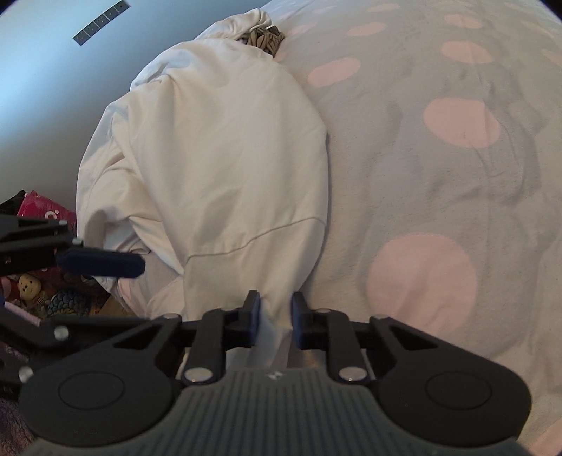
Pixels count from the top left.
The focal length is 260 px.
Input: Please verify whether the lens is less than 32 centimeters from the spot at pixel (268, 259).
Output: yes
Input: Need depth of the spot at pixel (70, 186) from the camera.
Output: Depth: 109.7 centimeters.
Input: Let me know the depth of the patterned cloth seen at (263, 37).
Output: The depth is 35.2 centimeters.
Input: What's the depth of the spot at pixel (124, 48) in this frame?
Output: I'd estimate 96.3 centimeters.
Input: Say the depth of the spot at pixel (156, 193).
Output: Approximately 18.4 centimeters.
